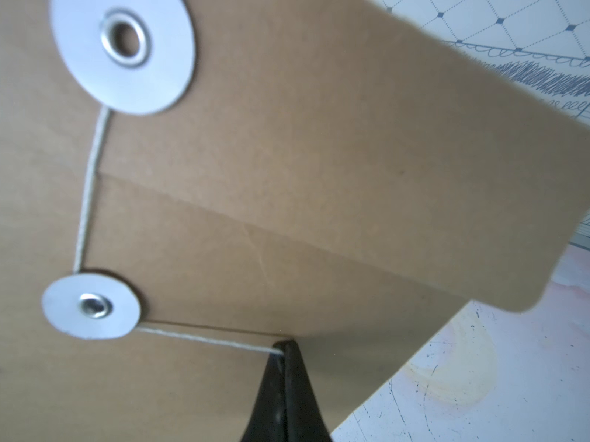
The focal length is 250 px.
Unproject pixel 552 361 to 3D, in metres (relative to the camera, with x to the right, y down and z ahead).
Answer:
(0.388, 0.198, 0.402)

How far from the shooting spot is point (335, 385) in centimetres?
11.1

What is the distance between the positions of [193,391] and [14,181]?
0.090 m

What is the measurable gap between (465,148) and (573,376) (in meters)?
0.548

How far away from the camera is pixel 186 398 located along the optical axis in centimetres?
10.2

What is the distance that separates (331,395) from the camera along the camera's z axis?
4.55 inches

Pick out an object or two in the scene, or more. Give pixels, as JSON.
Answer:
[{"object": "white string", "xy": [87, 191]}]

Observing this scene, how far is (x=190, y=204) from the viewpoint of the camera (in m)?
0.059

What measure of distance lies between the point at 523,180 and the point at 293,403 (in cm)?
7.6

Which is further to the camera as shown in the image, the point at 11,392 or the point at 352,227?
the point at 11,392

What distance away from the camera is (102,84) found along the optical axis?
0.044 m

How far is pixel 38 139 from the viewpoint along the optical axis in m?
0.047

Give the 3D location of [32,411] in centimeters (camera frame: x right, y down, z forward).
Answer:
(-10.2, 6.9, 9.1)

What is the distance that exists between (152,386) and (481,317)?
0.509 metres

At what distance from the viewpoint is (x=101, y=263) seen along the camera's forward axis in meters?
0.062

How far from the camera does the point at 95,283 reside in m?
0.063

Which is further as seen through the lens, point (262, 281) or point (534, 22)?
point (534, 22)

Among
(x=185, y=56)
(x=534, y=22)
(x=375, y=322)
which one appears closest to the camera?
(x=185, y=56)
